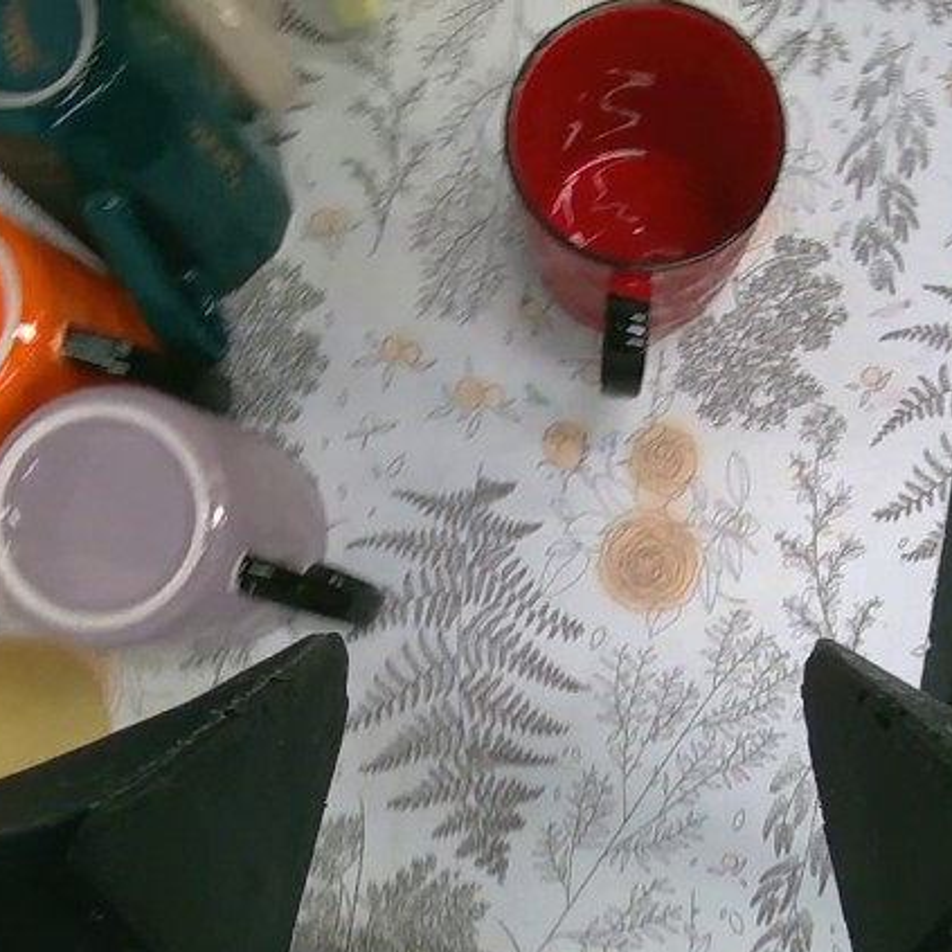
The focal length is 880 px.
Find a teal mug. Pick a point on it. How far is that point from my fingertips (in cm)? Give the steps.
Where the fingertips would meet: pixel (570, 662), depth ≈ 14.9 cm
Teal mug: pixel (91, 100), depth ≈ 25.2 cm
Ahead = object depth − fingertip depth = 25.2 − 14.9 = 10.3 cm
Right of the fingertips ≈ -14.0 cm
Down from the fingertips ≈ -14.9 cm
Distance = √(ahead² + right² + down²) = √(10.3² + (-14.0)² + (-14.9)²) = 22.9 cm
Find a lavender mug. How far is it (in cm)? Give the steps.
Pixel: (145, 518)
Opposite edges: (169, 399), (186, 637)
Apparent size = √((186 − 169)² + (637 − 399)²) = 239 px
Physical size ≈ 7.4 cm
Depth = focal length × physical size / apparent size = 880 × 7.4 / 239 = 27.2 cm
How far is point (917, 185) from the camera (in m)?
0.356
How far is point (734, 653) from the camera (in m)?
0.346
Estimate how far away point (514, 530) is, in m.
0.350
